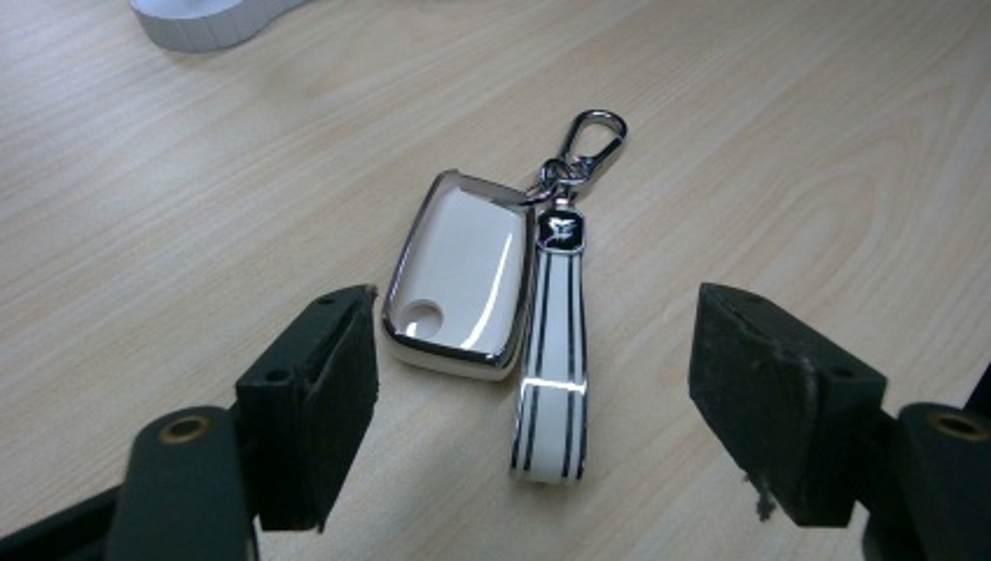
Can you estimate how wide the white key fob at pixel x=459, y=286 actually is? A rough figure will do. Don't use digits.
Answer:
Four centimetres
